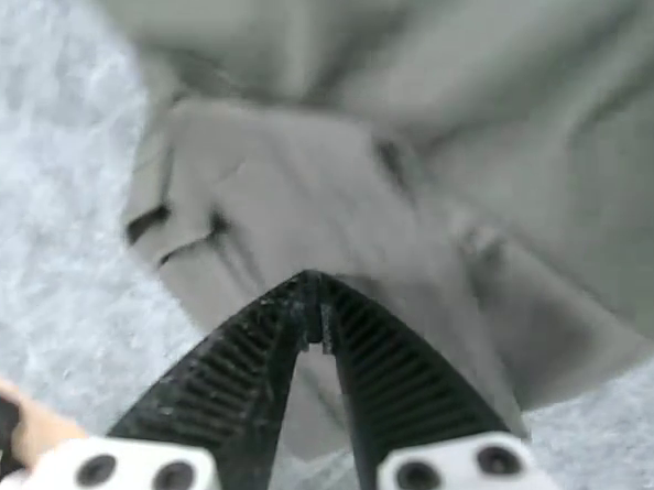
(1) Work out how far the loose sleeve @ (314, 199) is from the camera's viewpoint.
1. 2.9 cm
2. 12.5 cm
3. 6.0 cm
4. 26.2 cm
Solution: 2
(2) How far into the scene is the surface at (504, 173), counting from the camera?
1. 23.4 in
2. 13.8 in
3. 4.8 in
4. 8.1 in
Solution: 3
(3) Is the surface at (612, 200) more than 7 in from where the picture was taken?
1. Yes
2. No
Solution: 2
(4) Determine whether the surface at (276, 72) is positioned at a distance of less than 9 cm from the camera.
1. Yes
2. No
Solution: 2
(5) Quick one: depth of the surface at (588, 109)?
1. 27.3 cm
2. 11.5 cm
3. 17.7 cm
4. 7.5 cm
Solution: 2
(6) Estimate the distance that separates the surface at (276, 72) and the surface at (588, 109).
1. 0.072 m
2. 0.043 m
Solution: 1
